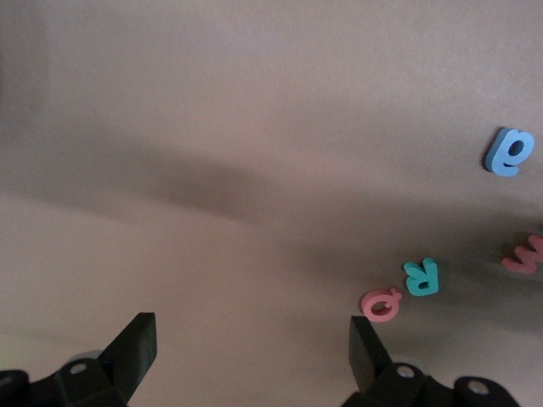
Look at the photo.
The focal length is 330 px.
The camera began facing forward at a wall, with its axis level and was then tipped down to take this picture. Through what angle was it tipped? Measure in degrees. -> about 65°
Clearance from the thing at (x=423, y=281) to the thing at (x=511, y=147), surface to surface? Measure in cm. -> about 8.3 centimeters
